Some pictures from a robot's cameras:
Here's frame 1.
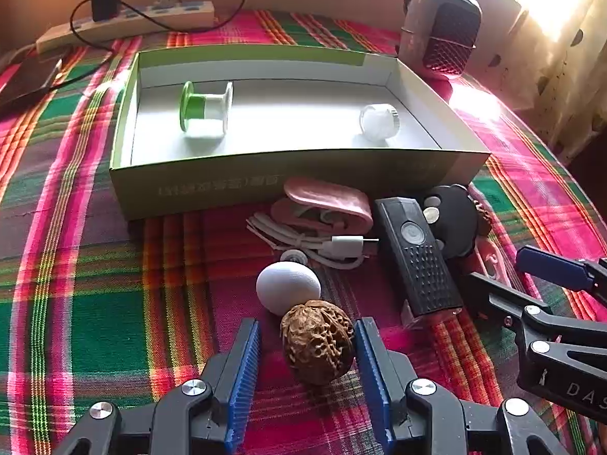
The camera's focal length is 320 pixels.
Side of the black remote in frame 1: right.
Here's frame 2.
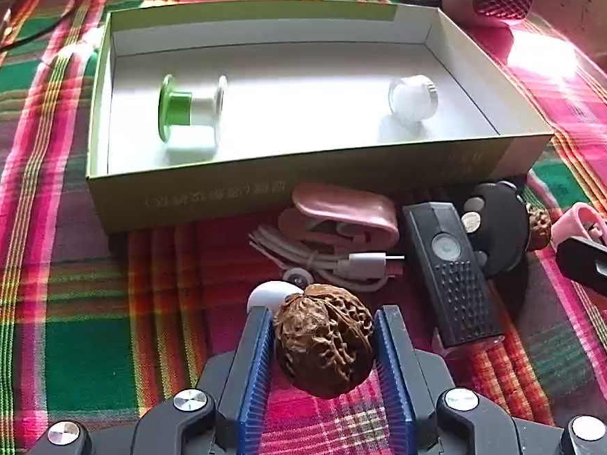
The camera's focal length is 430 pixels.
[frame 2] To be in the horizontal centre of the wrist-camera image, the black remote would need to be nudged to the left.
